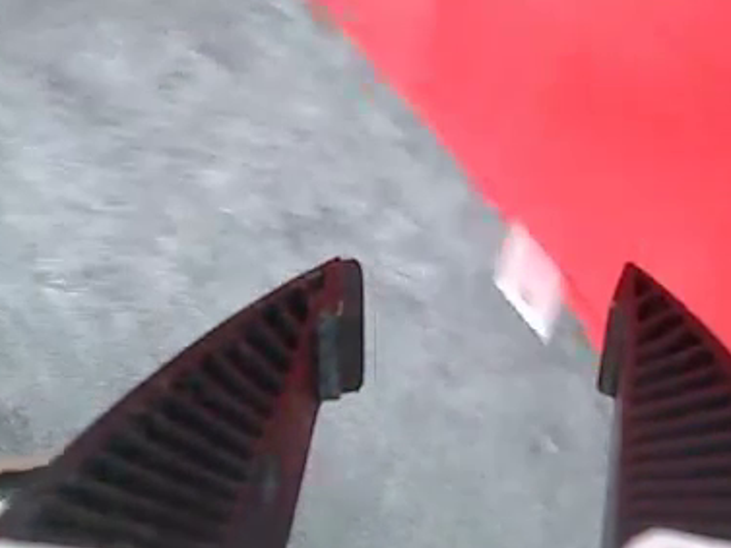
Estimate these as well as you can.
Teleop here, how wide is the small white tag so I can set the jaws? Around 1.4 centimeters, I'd say.
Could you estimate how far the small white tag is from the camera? Depth: 20.0 centimeters.
